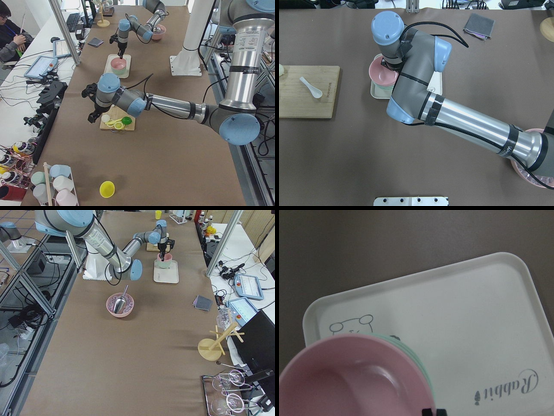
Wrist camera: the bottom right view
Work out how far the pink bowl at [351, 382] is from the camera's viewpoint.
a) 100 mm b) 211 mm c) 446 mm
b)
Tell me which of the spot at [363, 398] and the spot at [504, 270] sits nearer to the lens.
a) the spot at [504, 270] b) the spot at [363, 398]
b)
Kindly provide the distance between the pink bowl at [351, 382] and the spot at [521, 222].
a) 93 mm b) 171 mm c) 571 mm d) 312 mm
d)
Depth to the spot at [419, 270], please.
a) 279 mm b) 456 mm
a)
